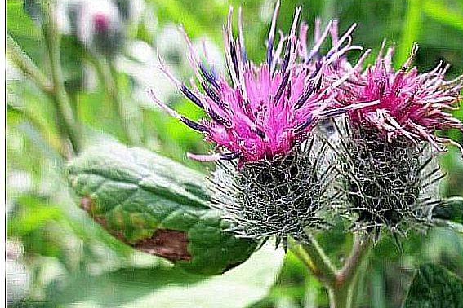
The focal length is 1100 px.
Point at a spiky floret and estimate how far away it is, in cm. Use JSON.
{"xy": [268, 129], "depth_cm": 16.1}
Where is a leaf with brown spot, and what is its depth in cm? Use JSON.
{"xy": [154, 207], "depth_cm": 18.0}
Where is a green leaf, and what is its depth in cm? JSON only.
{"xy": [173, 292], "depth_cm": 20.6}
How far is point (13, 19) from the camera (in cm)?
20.2
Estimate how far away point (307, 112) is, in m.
0.162
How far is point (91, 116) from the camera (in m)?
0.239
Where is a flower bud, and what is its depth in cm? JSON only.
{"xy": [396, 139], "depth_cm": 16.6}
